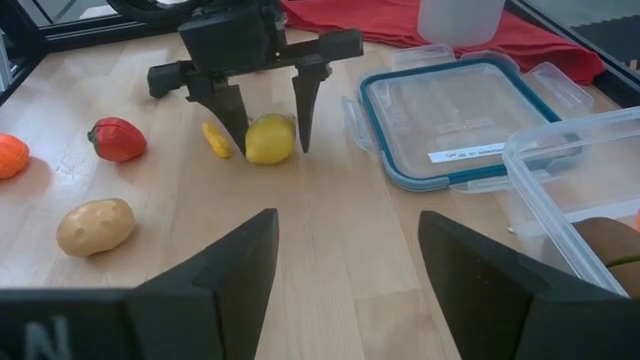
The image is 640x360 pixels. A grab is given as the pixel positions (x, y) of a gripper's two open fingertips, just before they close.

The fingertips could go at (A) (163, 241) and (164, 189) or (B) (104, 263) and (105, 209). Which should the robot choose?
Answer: B

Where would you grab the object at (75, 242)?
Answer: [[129, 192], [134, 262]]

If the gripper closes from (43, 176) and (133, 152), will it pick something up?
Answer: No

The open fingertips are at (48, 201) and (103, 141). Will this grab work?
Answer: No

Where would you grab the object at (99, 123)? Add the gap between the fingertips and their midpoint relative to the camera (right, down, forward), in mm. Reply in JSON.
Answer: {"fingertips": [[86, 169], [155, 128]], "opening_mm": 77, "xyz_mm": [-205, -32, 337]}

